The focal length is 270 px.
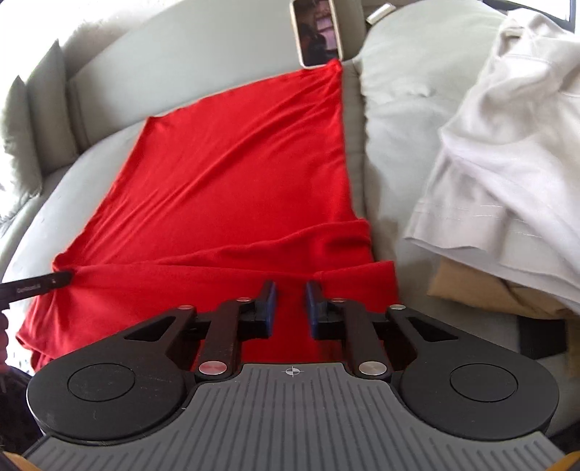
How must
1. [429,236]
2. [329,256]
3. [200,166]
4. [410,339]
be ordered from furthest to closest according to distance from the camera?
[200,166]
[329,256]
[429,236]
[410,339]

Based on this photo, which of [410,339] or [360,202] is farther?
[360,202]

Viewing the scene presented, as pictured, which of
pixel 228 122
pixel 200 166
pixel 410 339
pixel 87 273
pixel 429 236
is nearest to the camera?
pixel 410 339

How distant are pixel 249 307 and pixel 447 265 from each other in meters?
0.100

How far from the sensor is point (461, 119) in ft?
0.376

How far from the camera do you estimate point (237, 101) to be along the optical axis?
40.7 centimetres

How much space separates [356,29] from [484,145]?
1.496 ft

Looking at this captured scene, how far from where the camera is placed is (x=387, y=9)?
35.9 cm

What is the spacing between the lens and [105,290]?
198 mm

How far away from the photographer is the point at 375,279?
143mm

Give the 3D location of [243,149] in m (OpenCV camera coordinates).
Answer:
(-0.064, -0.098, 0.306)

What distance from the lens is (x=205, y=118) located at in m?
0.407

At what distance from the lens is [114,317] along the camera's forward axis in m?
0.160

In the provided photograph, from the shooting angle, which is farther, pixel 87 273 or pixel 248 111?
pixel 248 111

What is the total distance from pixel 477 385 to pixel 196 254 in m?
0.193

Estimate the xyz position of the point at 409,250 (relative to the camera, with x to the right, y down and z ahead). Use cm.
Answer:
(7.2, 1.2, 16.6)

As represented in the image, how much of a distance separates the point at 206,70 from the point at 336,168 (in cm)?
46.6

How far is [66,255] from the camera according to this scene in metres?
0.271

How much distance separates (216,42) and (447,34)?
459 millimetres

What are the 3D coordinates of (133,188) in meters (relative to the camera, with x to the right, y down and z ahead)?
(-0.243, -0.065, 0.343)

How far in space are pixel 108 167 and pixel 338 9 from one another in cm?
53.9

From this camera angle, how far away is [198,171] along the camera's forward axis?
0.307m

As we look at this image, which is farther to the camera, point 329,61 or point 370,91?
point 329,61
